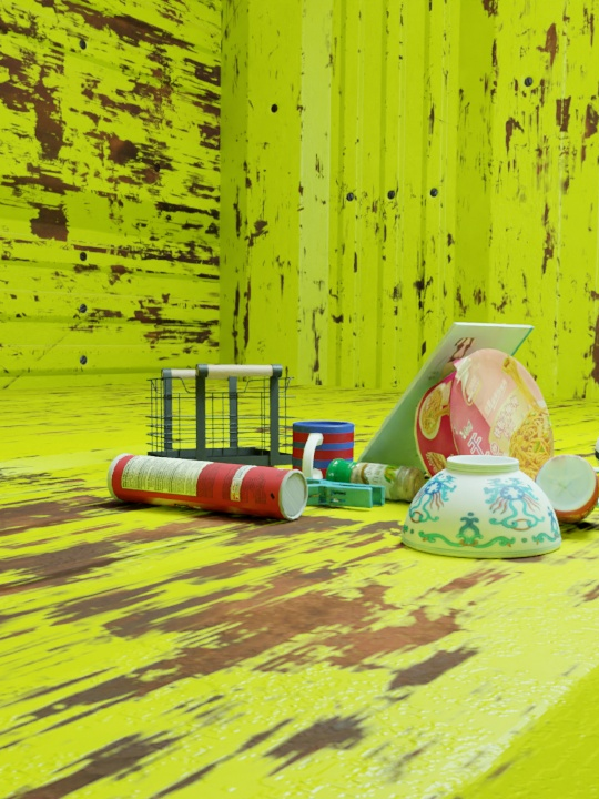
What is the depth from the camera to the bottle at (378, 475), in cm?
114.3
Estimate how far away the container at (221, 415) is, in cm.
137.7
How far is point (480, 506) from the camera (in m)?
0.878
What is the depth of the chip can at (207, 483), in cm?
104.2
